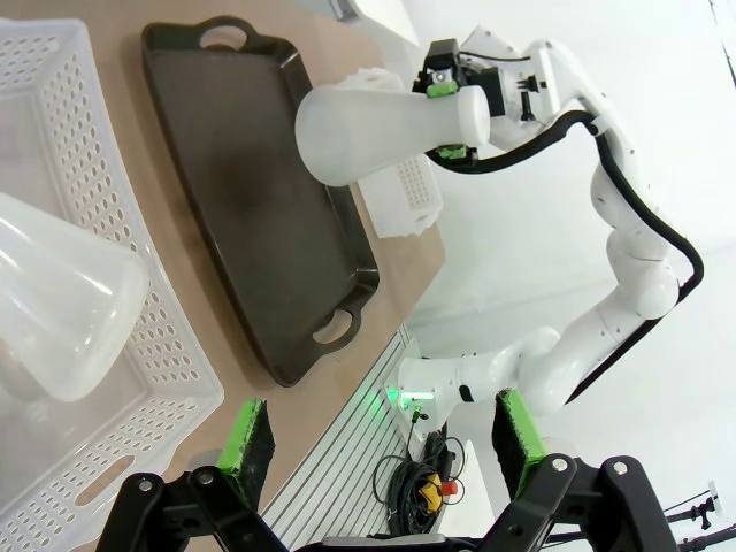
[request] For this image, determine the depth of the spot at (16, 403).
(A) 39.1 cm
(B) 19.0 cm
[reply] B
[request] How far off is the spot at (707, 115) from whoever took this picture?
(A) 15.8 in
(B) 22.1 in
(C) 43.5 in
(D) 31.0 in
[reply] C
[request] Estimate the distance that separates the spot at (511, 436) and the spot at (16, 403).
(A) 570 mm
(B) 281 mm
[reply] B
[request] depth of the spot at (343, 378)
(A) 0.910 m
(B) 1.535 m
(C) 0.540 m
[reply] C
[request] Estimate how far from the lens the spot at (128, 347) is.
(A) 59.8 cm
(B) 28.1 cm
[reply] B
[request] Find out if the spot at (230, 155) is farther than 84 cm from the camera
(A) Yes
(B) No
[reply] B
